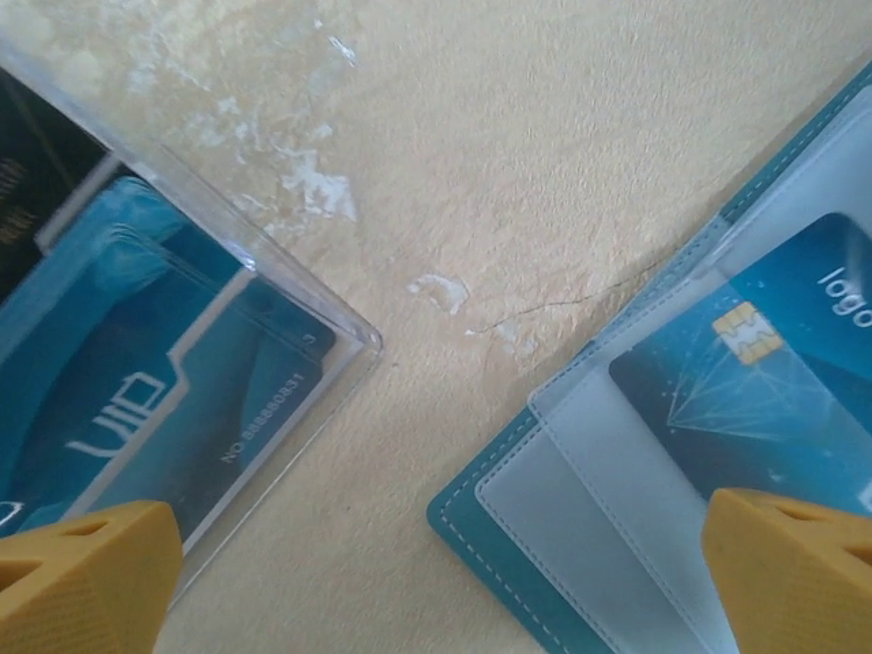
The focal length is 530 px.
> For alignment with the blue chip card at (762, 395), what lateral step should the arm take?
right by 72 millimeters
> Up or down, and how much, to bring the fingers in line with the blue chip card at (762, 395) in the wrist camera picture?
up by 7 millimeters
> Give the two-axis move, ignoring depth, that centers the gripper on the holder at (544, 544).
right by 25 millimeters, down by 26 millimeters
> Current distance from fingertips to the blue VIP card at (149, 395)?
64 millimeters
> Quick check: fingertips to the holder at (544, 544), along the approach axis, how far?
17 millimeters
